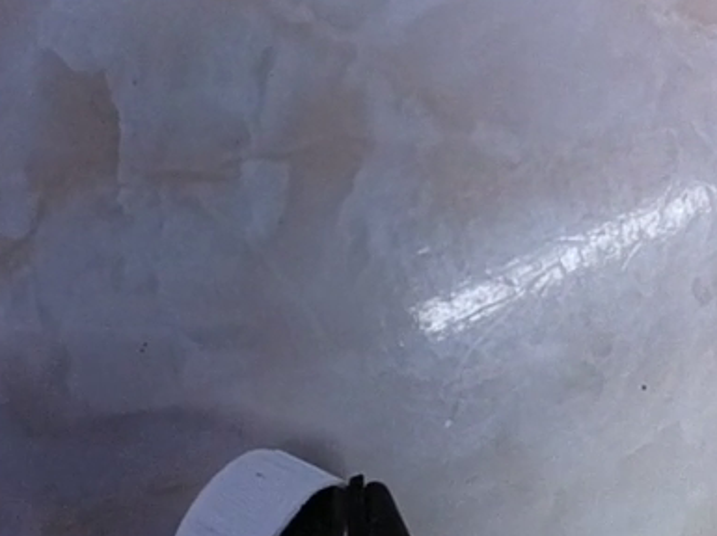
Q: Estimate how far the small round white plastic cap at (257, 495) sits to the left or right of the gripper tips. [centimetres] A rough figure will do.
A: Roughly 1 centimetre left.
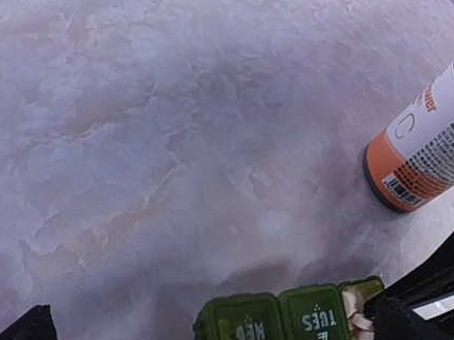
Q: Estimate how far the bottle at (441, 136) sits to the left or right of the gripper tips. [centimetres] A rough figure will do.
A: Roughly 11 centimetres right.
